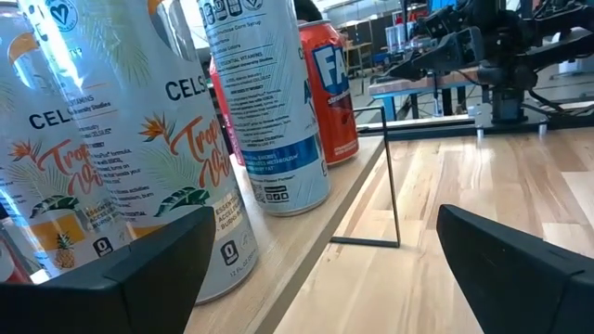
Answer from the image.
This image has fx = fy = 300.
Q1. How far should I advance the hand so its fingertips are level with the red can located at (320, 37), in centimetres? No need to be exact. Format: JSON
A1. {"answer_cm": 17}

